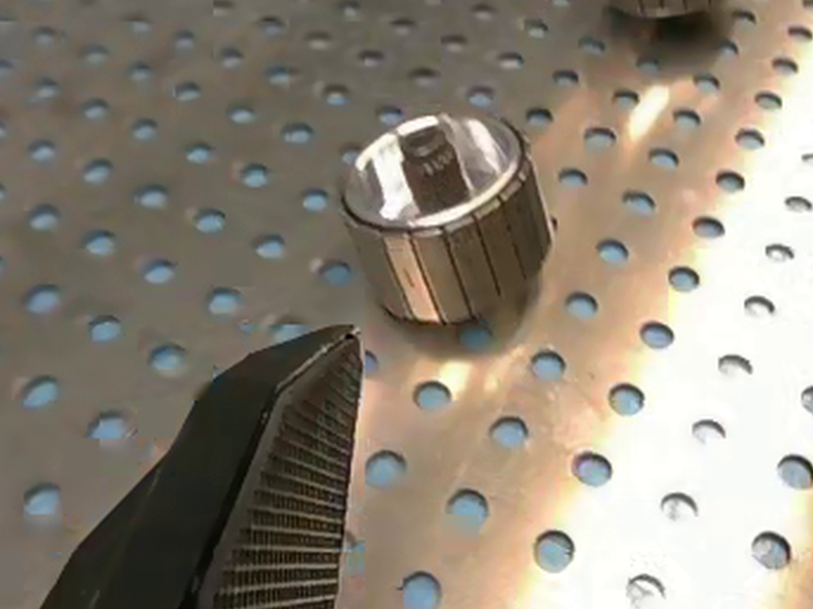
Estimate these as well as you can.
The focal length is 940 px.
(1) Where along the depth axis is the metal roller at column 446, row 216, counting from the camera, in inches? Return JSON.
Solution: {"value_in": 7.6}
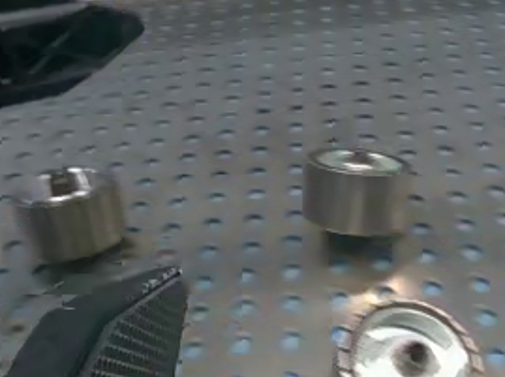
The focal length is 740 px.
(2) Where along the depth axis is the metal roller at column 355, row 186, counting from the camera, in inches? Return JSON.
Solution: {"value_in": 9.4}
